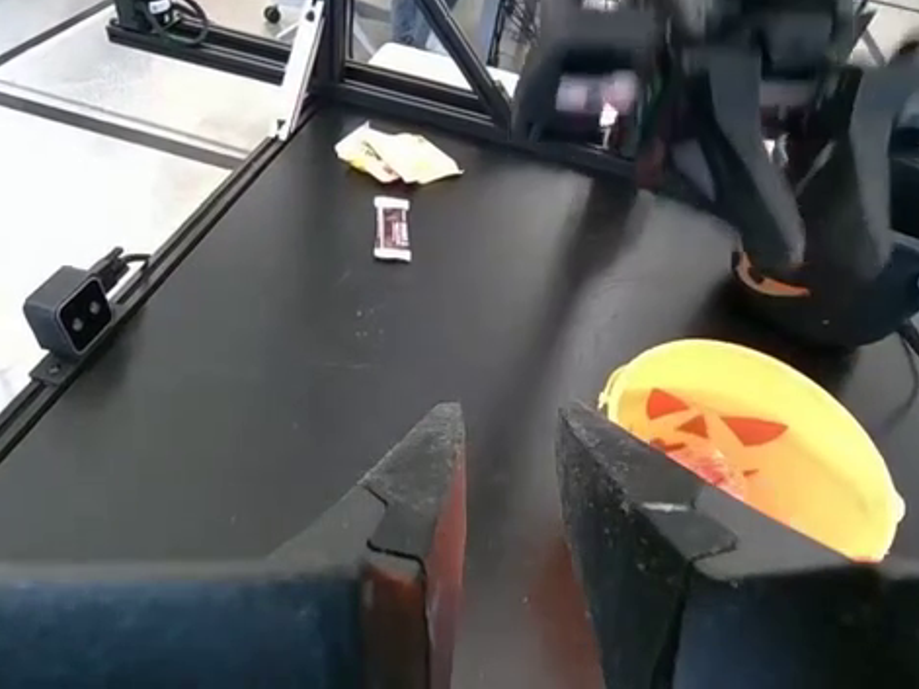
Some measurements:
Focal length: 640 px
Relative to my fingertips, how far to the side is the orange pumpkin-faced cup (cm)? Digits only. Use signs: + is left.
-16.3
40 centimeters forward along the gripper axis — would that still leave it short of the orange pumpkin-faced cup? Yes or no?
no
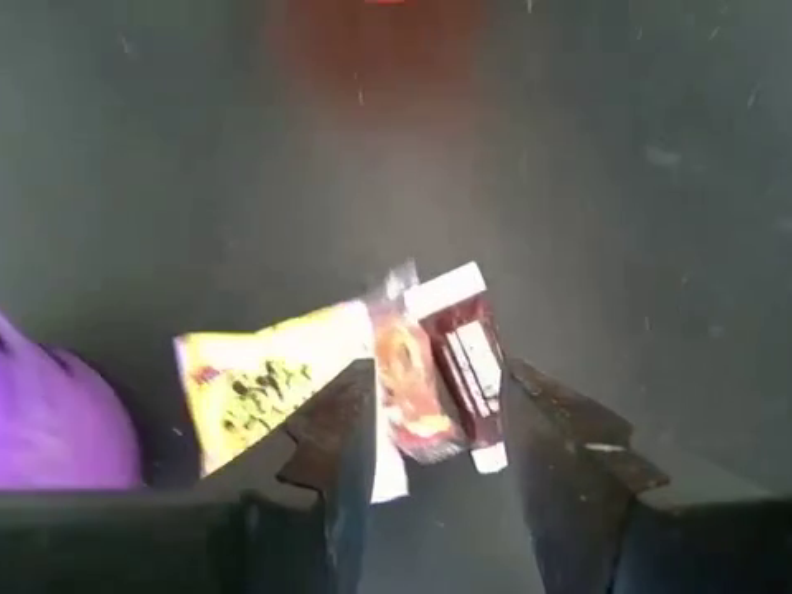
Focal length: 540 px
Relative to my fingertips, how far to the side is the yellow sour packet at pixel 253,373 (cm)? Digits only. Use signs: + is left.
+6.2
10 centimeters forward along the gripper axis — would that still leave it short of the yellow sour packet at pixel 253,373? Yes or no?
no
